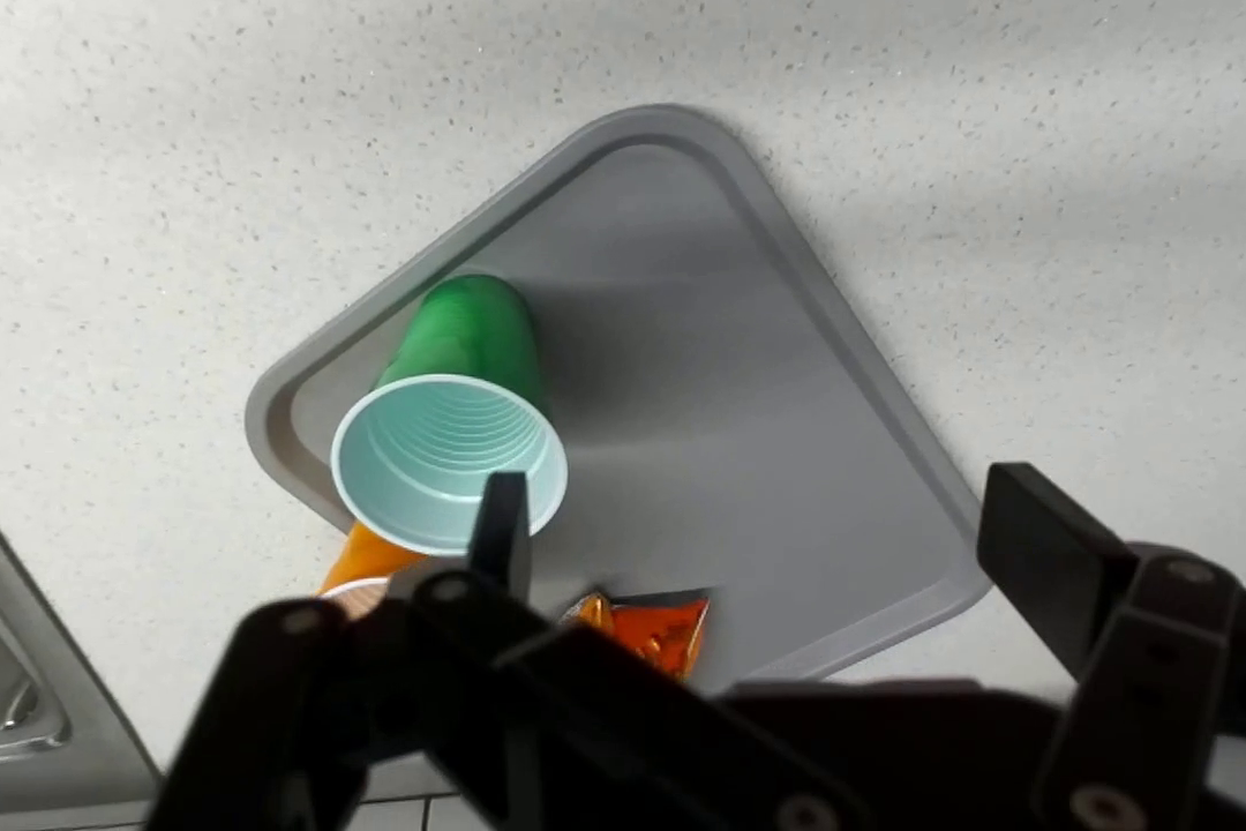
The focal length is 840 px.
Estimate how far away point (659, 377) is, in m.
0.454
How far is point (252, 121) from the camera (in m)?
0.368
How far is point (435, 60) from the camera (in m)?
0.357
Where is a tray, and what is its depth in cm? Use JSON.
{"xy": [766, 486], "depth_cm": 50.4}
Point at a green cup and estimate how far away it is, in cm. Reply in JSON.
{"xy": [448, 425], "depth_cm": 39.5}
